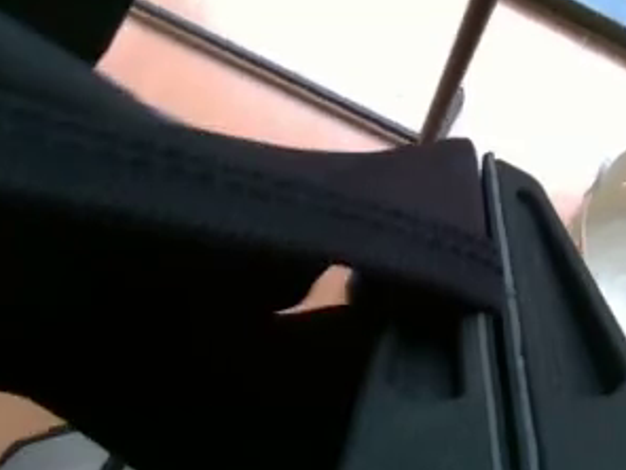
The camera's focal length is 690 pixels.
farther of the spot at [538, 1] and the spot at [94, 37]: spot at [538, 1]
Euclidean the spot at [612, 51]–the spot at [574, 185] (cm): 27.6
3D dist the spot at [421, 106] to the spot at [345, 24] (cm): 20.2
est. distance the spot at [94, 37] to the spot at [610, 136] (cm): 93.4
